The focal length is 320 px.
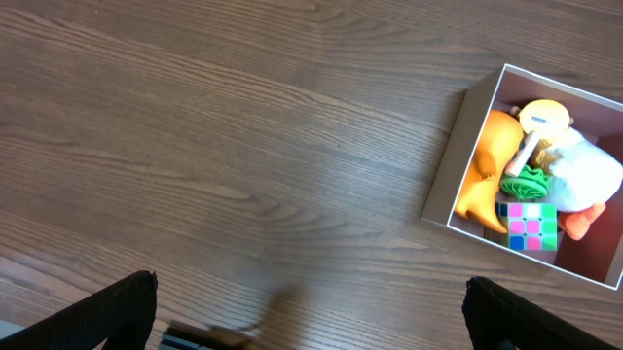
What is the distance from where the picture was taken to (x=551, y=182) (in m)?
0.37

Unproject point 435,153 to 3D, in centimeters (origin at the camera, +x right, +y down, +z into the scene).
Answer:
(16.8, -3.1, 43.3)

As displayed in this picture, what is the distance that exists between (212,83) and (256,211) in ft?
0.62

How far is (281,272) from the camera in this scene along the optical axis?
0.43m

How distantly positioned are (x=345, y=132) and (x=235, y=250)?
22.1 cm

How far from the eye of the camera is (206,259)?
1.423 feet

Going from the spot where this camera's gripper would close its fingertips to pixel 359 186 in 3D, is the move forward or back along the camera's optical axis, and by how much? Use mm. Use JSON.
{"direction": "forward", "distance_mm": 338}

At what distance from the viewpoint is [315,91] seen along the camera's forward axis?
17.31 inches

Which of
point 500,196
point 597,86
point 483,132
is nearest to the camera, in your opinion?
point 483,132

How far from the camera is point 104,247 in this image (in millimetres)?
438

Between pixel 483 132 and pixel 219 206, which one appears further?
pixel 219 206

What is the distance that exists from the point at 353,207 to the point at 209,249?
0.675 feet

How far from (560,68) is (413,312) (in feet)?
1.29

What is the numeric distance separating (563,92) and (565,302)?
0.920ft

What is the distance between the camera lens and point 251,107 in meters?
0.44

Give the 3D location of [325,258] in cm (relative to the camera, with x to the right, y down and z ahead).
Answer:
(1.7, 11.2, 43.0)

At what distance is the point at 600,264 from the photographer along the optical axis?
14.04 inches

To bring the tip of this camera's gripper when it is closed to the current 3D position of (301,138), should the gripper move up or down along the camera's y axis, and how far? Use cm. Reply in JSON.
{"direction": "up", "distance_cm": 8.5}

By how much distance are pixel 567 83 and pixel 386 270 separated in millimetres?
360

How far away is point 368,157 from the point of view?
435 mm

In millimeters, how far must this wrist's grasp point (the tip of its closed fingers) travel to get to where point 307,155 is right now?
347

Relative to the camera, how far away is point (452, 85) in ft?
1.43

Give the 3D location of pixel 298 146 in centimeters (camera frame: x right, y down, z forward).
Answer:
(-2.0, -4.1, 43.7)

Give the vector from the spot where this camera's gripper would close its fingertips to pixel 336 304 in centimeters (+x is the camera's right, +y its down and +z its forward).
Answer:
(3.3, 14.1, 33.2)

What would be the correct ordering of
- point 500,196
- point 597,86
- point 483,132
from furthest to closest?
point 597,86 > point 500,196 > point 483,132

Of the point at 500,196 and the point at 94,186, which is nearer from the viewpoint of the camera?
the point at 500,196
